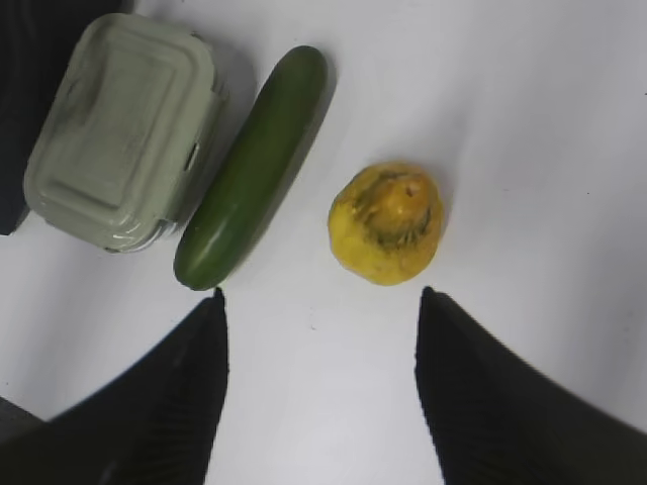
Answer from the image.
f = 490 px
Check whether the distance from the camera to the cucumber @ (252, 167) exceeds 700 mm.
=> no
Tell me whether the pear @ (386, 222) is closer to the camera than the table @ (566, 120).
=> yes
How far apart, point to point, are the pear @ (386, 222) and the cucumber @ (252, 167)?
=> 10.2 cm
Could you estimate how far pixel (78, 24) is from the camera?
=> 34.3 cm
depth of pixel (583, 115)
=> 31.7 cm
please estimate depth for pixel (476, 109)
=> 33.2 cm
